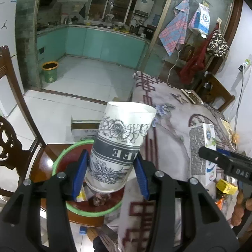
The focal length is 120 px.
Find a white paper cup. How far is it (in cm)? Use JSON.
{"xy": [121, 139], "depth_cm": 9.2}
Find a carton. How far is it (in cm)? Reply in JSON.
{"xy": [197, 138], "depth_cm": 16.6}
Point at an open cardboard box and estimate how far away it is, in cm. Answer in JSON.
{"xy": [84, 130], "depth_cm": 99.0}
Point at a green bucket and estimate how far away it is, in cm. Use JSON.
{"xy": [50, 71], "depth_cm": 143.9}
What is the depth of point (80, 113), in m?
1.33
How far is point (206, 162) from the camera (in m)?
0.14
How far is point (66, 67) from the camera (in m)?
1.95
